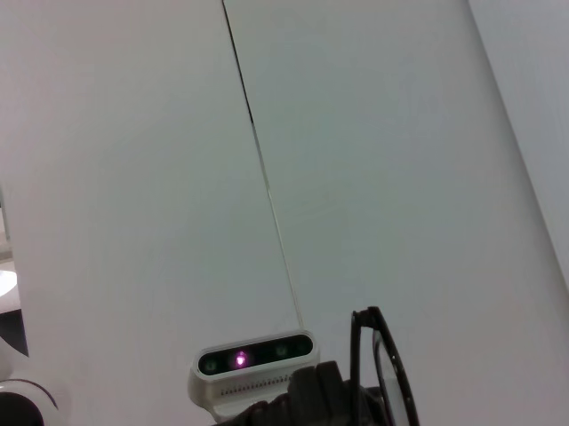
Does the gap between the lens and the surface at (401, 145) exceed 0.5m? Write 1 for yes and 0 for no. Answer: 1
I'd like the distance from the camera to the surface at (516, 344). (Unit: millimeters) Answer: 787
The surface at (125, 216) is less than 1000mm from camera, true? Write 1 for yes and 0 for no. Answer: 1
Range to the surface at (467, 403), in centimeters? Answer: 77.6
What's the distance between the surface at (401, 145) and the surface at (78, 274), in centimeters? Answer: 53.0
